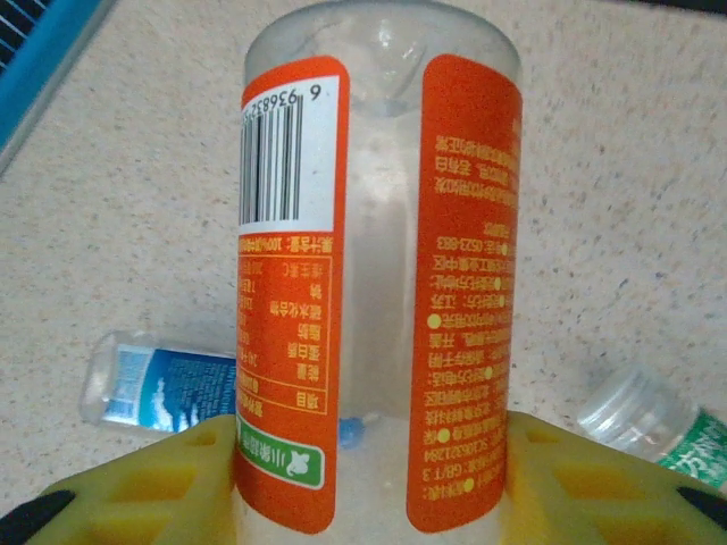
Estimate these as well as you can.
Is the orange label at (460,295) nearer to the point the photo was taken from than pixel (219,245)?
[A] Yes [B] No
A
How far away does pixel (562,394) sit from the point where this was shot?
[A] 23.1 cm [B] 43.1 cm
A
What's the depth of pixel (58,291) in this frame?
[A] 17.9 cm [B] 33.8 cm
B
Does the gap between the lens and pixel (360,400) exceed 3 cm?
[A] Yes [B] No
A
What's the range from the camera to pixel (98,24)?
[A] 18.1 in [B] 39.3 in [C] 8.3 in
A
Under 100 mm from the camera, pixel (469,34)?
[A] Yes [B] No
A
